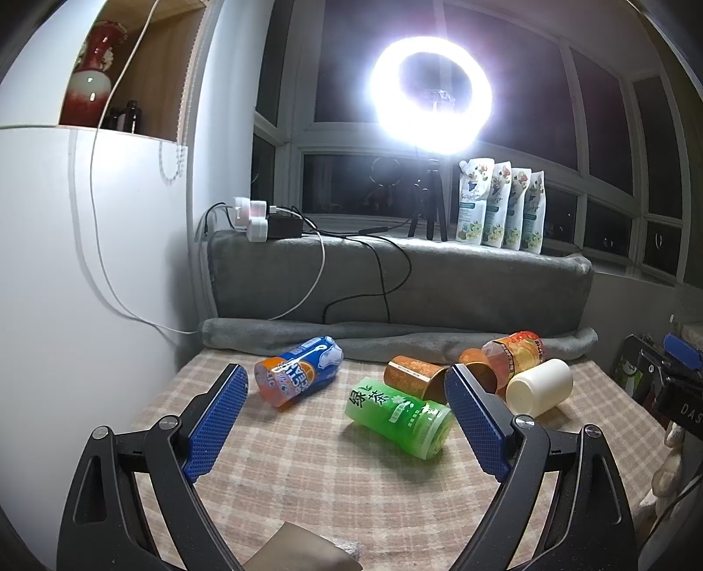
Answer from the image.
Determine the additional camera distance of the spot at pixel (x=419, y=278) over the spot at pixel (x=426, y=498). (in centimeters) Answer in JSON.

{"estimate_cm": 25.0}

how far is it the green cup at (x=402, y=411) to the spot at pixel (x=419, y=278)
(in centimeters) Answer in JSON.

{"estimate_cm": 25.0}

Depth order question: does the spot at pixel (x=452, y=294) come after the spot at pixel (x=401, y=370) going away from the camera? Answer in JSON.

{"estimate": true}

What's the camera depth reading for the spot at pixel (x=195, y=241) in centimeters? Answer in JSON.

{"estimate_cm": 46.7}

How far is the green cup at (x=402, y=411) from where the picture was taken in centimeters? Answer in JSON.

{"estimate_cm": 25.8}

